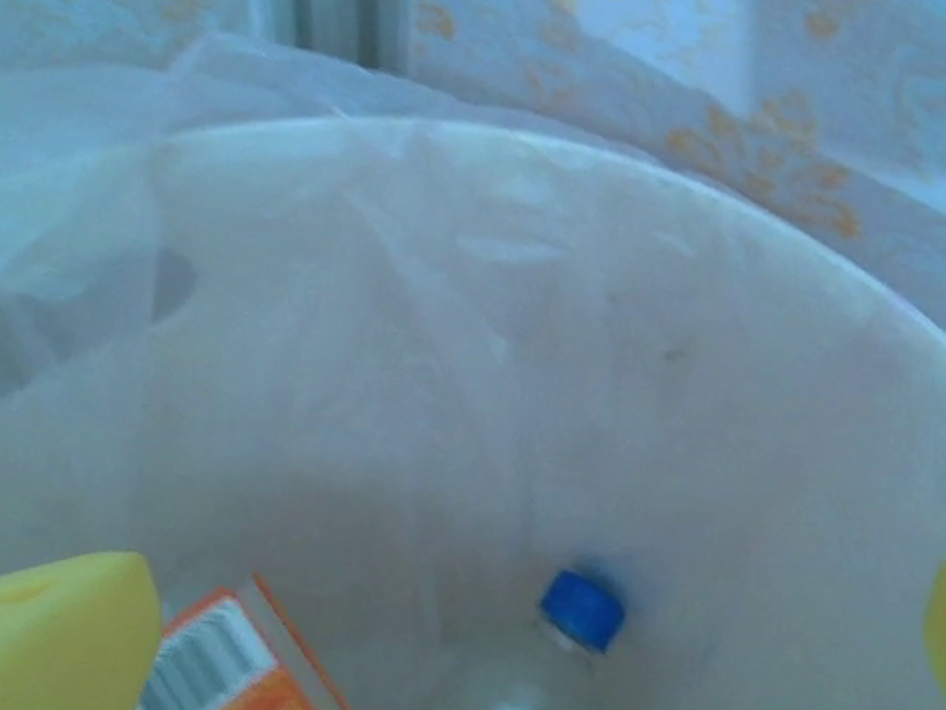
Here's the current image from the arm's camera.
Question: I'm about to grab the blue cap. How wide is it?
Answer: I'd say 1.1 inches.

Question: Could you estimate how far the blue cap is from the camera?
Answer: Close to 10.7 inches.

